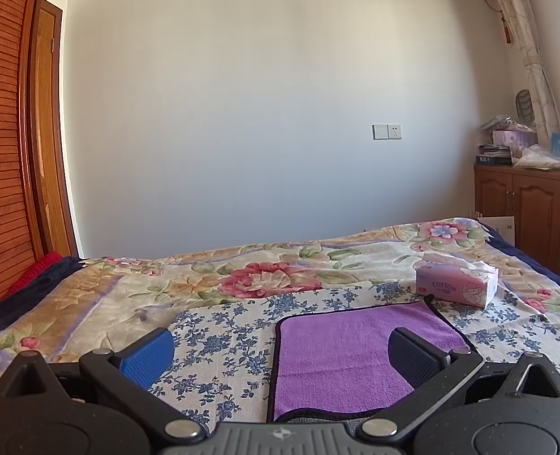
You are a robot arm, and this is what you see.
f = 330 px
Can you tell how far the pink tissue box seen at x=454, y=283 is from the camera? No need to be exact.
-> 2 ft.
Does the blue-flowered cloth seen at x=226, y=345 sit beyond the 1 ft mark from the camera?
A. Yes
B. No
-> A
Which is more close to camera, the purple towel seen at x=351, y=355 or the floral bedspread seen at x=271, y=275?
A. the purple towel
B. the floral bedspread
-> A
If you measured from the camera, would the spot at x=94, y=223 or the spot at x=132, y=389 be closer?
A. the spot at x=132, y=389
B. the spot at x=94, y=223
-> A
